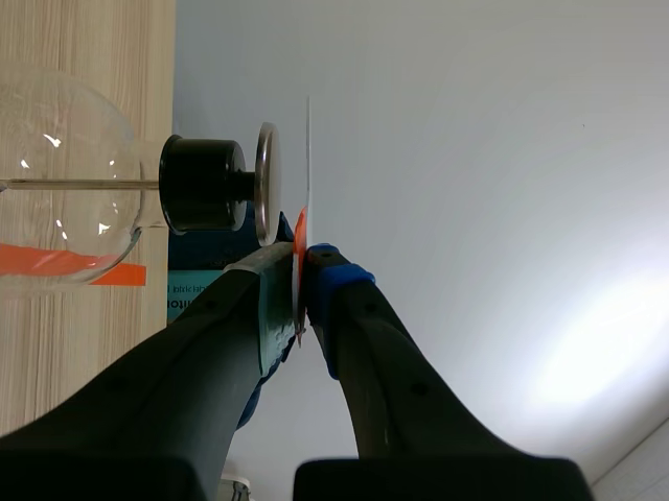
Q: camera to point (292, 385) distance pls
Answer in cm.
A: 148.8 cm.
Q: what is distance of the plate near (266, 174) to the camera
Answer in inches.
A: 5.5 in.
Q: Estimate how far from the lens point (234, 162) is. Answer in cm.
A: 15.1 cm.
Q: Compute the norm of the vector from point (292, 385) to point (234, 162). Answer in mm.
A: 1446 mm.
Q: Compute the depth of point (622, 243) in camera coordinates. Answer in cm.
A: 112.6 cm.
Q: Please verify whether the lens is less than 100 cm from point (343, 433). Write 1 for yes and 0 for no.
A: 0
